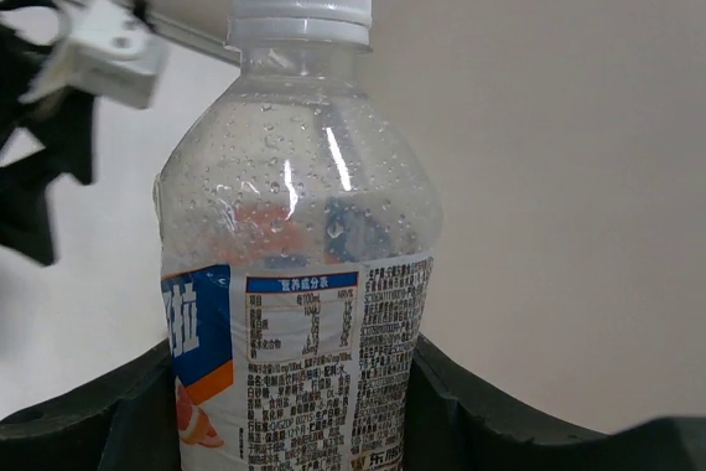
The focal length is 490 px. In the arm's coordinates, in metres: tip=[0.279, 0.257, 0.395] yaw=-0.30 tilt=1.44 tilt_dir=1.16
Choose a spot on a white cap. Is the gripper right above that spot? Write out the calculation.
White cap: at (275, 5)
Where the gripper would land: (28, 466)
Gap right in the image ≈ -0.055 m (measured parallel to the ground, though from here the point appears right of the landing spot)
Gap up in the image ≈ 0.030 m
Image right, in the arm's axes = (cos(yaw), sin(yaw)) = (cos(-0.30), sin(-0.30)) = (0.955, -0.296)
Image up, in the arm's axes = (-sin(yaw), cos(yaw)) = (0.296, 0.955)
Move = gap right × image right + gap up × image up = -0.055 × (0.955, -0.296) + 0.030 × (0.296, 0.955) = (-0.044, 0.045) m
Goal = tip + move = (0.279, 0.257) + (-0.044, 0.045) = (0.235, 0.302) m
Distance to move = √((-0.044)² + 0.045²) = 0.063 m
Lined up (within 0.02 m)? 0.063 ≥ 0.02, so no
